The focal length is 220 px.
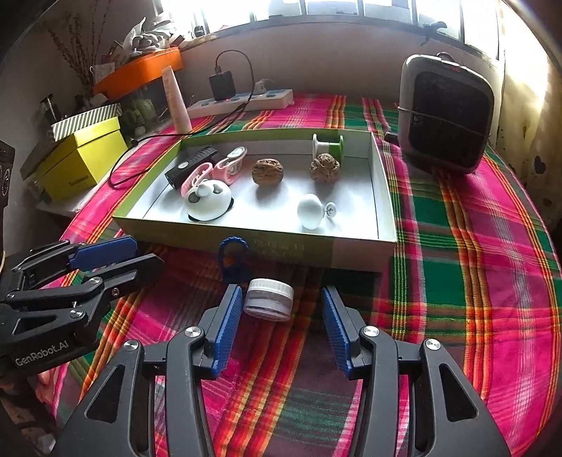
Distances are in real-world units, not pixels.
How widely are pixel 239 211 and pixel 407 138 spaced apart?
0.666 feet

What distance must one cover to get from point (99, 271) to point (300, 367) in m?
0.126

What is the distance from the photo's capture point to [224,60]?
0.435 m

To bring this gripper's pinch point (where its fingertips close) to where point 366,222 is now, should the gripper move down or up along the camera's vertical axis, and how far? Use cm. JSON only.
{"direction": "up", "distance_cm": 4.7}

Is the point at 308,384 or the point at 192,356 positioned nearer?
the point at 192,356

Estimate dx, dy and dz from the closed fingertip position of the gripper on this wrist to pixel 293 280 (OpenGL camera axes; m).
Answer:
(0.009, 0.007, -0.014)

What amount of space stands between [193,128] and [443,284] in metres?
0.467

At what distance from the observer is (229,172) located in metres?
0.214

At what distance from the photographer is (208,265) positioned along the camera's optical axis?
159 mm

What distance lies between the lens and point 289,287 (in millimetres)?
113

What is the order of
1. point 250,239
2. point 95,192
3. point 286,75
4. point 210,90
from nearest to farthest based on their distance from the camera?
point 250,239, point 95,192, point 286,75, point 210,90

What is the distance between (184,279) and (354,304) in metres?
0.125

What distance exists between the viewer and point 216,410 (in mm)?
92

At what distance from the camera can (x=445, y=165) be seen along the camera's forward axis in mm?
188

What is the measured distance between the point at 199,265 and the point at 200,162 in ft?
0.417

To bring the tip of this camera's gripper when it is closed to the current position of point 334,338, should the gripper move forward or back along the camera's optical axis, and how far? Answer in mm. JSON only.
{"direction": "back", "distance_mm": 42}

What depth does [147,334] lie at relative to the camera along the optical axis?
0.127 meters

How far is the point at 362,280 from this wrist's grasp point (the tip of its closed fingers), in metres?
0.055

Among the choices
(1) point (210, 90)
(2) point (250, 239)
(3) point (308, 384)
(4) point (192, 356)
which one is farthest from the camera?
(1) point (210, 90)

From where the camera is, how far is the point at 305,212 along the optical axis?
0.505 feet

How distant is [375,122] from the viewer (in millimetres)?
295

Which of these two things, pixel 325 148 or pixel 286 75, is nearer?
pixel 325 148

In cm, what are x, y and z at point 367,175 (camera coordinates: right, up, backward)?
(8.9, 6.1, -20.0)

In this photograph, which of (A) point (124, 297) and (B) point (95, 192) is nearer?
(A) point (124, 297)

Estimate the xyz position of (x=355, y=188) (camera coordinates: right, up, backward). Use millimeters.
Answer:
(71, 44, -190)

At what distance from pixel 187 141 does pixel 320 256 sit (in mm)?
234

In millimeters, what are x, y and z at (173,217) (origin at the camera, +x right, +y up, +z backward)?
(-107, 19, -201)
